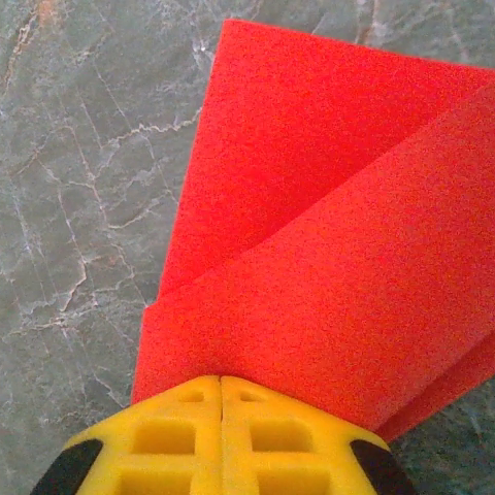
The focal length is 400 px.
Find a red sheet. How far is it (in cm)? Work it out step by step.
Position in the image: (358, 268)
Endpoints: (337, 414), (370, 49)
Apparent size = √((370 - 337)² + (414 - 49)²) = 366 px
Physical size ≈ 6.3 cm
Depth = focal length · physical size / apparent size = 400 · 6.3 / 366 = 6.9 cm
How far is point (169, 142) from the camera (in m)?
0.09
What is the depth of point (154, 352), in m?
0.10
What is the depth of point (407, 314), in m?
0.06
